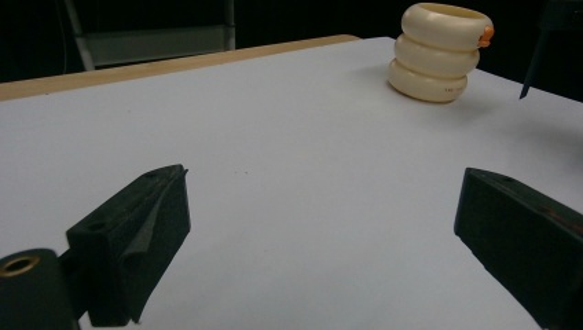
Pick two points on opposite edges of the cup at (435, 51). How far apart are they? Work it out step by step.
Actual span ≈ 9.7 cm
Edge pixels: (397, 40), (476, 63)
Span in the image = √((476 − 397)² + (63 − 40)²) = 82 px
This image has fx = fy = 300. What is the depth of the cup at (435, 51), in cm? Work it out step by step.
Depth = focal length × actual span ÷ span in the image = 300 × 9.7 ÷ 82 = 35.5 cm
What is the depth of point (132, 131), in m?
0.269
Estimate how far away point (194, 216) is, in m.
0.200
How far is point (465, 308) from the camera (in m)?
0.168
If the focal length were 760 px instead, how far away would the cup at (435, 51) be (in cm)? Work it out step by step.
Depth = focal length × actual span ÷ span in the image = 760 × 9.7 ÷ 82 = 89.9 cm
